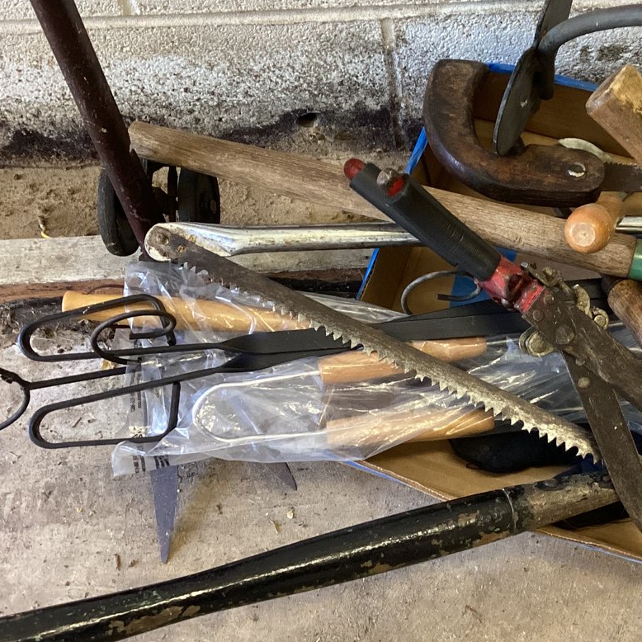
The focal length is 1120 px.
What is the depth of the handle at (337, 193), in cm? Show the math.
Edge pixels: (130, 135), (629, 260)
True size ≈ 39.1 cm
Size in pixels = √((629 - 130)² + (260 - 135)²) = 514 px
Distance = focal length · true size / size in pixels = 1120 · 39.1 / 514 = 85.2 cm
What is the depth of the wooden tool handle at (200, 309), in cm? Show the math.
Edge pixels: (61, 303), (308, 325)
True size ≈ 18.9 cm
Size in pixels = √((308 - 61)² + (325 - 303)²) = 248 px
Distance = focal length · true size / size in pixels = 1120 · 18.9 / 248 = 85.4 cm
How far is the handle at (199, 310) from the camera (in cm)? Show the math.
Edge pixels: (61, 300), (308, 326)
True size ≈ 18.8 cm
Size in pixels = √((308 - 61)² + (326 - 300)²) = 248 px
Distance = focal length · true size / size in pixels = 1120 · 18.8 / 248 = 84.9 cm
